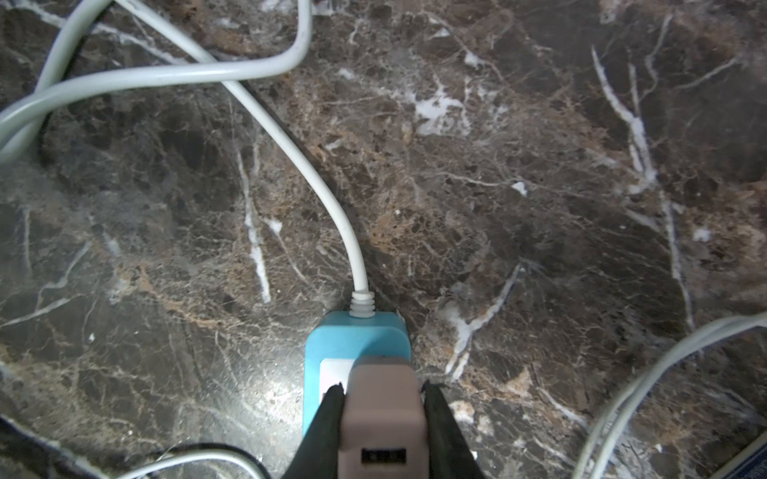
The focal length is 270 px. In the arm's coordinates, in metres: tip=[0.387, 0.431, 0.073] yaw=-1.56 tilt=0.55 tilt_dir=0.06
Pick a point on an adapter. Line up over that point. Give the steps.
Adapter: at (382, 418)
Spot straight below the gripper: (381, 399)
Offset right in the image ≈ 0.001 m
Offset up in the image ≈ 0.004 m
Image right, in the arm's axes = (cos(yaw), sin(yaw)) = (cos(-1.56), sin(-1.56)) = (0.011, -1.000)
Image up, in the arm's axes = (-sin(yaw), cos(yaw)) = (1.000, 0.011)
Move = offset right · image right + offset up · image up = 0.001 · (0.011, -1.000) + 0.004 · (1.000, 0.011) = (0.004, -0.001) m
Goal = tip + move = (0.387, 0.431) + (0.004, -0.001) = (0.391, 0.430) m
Distance to move = √(0.004² + (-0.001)²) = 0.004 m
Lined up to begin with (within 0.02 m)? 0.004 < 0.02, so yes
